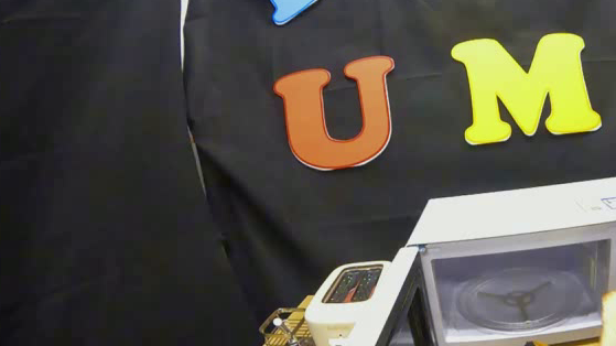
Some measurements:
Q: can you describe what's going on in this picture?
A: a black cloth backdrop fills most of the view, with colorful cutout letters stuck on it, including an orange u and a yellow m. at the bottom there's a white microwave with its door open and a white toaster beside it. part of a metal wire rack shows next to the toaster.
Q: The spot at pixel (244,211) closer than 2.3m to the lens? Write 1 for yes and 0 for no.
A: 1
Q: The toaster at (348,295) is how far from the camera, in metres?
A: Approx. 0.486m.
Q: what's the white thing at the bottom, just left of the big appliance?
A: it's a white toaster with two slots on top.
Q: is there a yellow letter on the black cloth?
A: yes, there's a yellow letter m on it.
